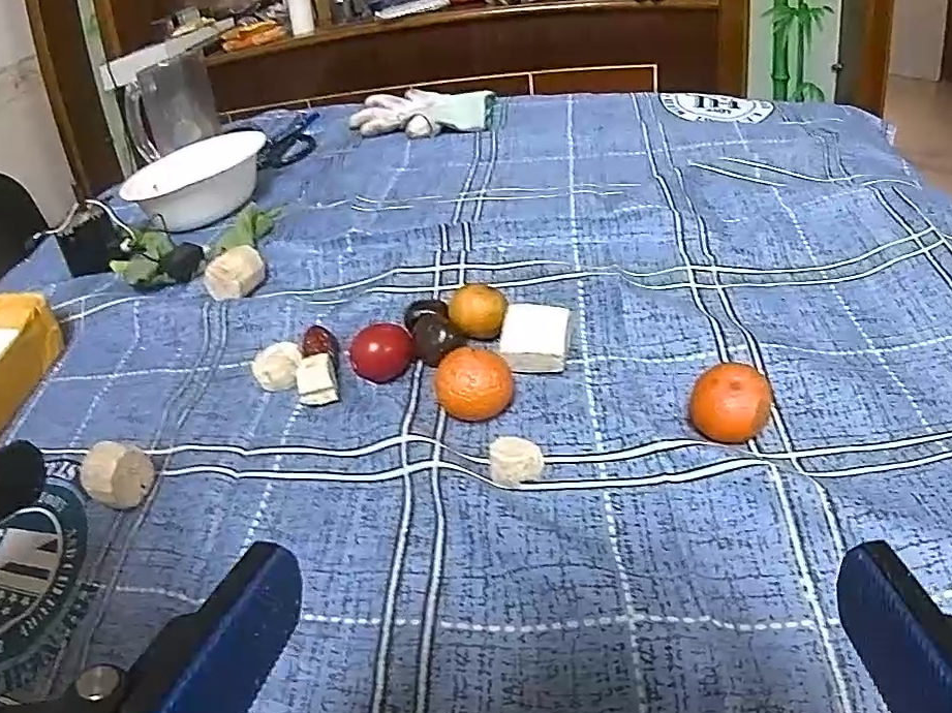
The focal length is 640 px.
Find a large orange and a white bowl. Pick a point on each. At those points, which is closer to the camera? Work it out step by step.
Large orange: pixel (732, 397), depth ≈ 25.6 cm
White bowl: pixel (210, 178), depth ≈ 46.0 cm
Compare the depths: 25.6 < 46.0
Closer: large orange
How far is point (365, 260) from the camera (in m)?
0.397
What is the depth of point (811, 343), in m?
0.319
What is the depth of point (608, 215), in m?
0.437
